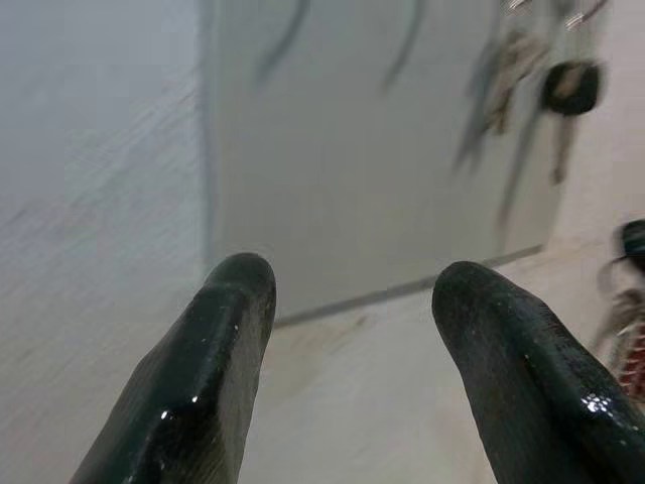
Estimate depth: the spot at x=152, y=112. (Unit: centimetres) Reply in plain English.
The depth of the spot at x=152, y=112 is 14.6 cm.
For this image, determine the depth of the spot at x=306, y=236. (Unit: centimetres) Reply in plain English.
The spot at x=306, y=236 sits 20.0 cm from the camera.
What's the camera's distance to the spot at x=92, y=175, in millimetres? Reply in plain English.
The distance between the lens and the spot at x=92, y=175 is 142 mm.
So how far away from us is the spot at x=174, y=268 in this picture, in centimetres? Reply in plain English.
The spot at x=174, y=268 lies at roughly 16.9 cm from the camera.
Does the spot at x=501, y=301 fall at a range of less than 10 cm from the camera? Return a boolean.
true
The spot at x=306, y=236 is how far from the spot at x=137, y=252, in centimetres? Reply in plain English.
A straight line from the spot at x=137, y=252 to the spot at x=306, y=236 would be 7.6 cm long.
